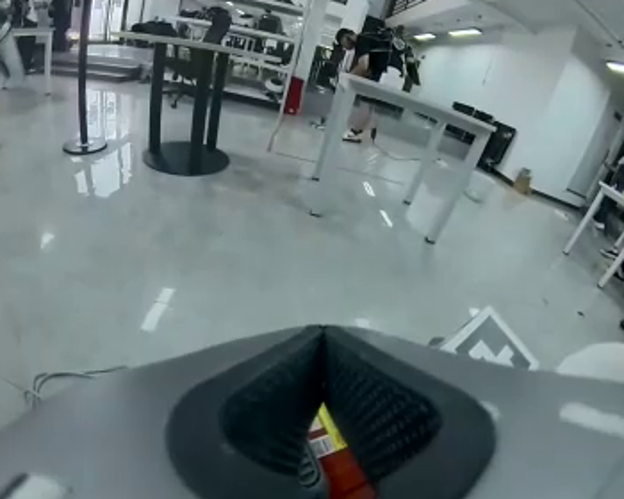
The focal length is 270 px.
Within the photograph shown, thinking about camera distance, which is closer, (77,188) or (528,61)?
(77,188)

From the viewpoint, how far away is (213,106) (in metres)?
1.556

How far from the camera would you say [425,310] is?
41.60 inches

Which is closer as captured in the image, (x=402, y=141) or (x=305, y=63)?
(x=305, y=63)

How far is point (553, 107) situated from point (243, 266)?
475.9 cm

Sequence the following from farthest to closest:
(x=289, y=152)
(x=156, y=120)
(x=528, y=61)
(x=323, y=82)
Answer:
(x=323, y=82), (x=528, y=61), (x=289, y=152), (x=156, y=120)

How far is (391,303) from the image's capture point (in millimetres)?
1052

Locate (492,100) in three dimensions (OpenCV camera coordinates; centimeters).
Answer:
(331.5, -261.2, 382.2)

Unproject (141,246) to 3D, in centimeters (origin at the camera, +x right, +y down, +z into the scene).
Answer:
(-65.3, 0.7, 95.4)

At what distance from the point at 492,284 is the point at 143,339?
1.574 m

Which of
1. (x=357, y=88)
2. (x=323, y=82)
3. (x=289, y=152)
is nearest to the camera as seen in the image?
(x=357, y=88)

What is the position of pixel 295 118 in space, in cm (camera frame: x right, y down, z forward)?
(-23.2, -168.1, 319.9)

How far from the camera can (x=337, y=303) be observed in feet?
3.277

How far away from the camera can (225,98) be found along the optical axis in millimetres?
3248

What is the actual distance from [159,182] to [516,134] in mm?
4909

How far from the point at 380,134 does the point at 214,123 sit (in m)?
2.944

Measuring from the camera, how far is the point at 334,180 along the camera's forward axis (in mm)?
1885

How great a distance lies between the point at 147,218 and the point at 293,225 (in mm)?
671

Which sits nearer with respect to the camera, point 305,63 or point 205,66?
point 205,66

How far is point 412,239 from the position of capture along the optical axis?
1.487 meters

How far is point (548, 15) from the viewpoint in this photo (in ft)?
7.160

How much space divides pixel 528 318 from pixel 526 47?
15.736 feet

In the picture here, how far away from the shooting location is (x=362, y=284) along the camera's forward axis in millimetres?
1108
